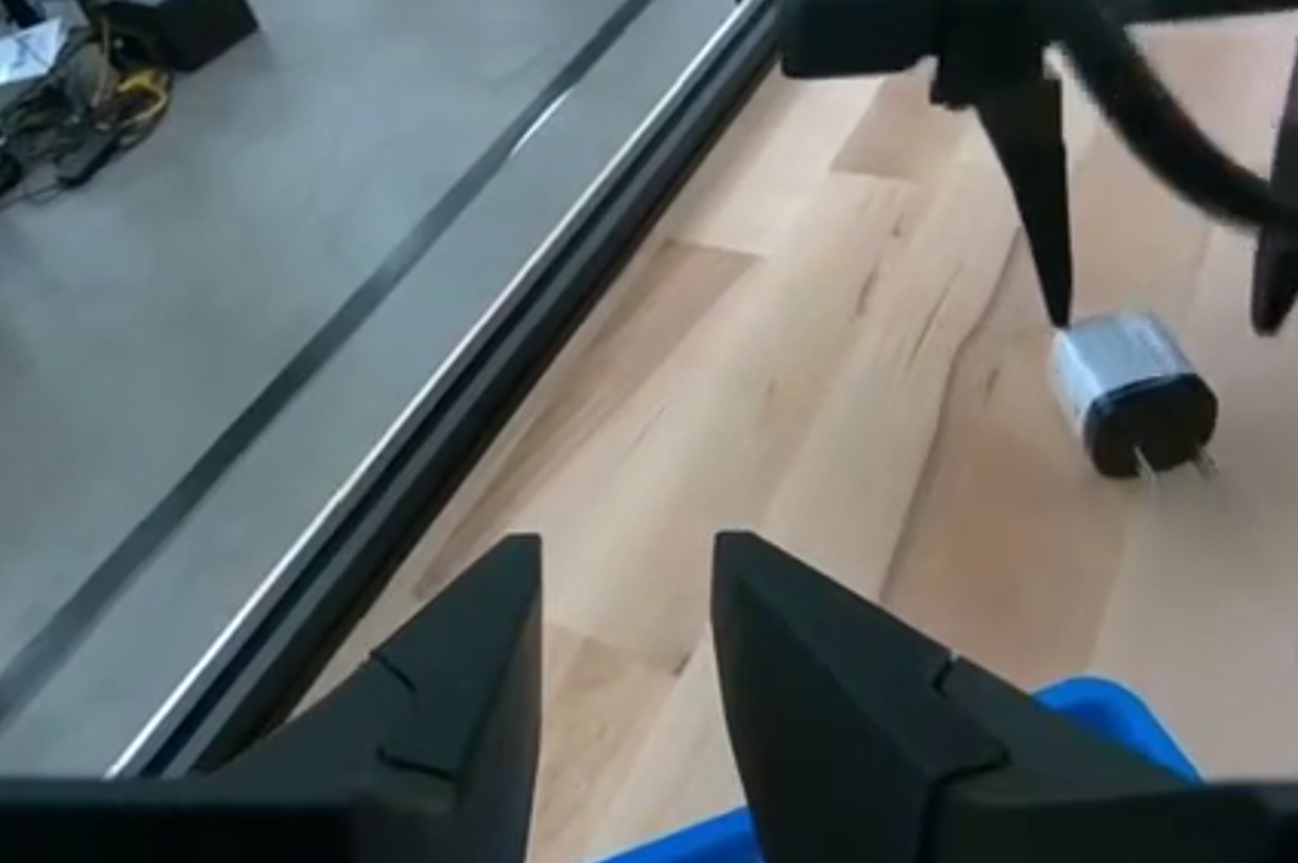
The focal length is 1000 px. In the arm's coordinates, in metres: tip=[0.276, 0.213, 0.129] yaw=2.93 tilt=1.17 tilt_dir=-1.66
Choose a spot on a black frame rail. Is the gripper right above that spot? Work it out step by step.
Black frame rail: pixel (472, 359)
Spot straight below the gripper: below the picture
Offset right in the picture ≈ -0.072 m
Offset up in the picture ≈ 0.182 m
Picture right, in the arm's axes = (cos(yaw), sin(yaw)) = (cos(2.93), sin(2.93)) = (-0.978, 0.210)
Picture up, in the arm's axes = (-sin(yaw), cos(yaw)) = (-0.210, -0.978)
Move = offset right * picture right + offset up * picture up = -0.072 * (-0.978, 0.210) + 0.182 * (-0.210, -0.978) = (0.032, -0.193) m
Goal = tip + move = (0.276, 0.213) + (0.032, -0.193) = (0.308, 0.020) m
Distance to move = sqrt(0.032^2 + (-0.193)^2) = 0.196 m
Lined up (within 0.02 m)? 0.196 >= 0.02, so no
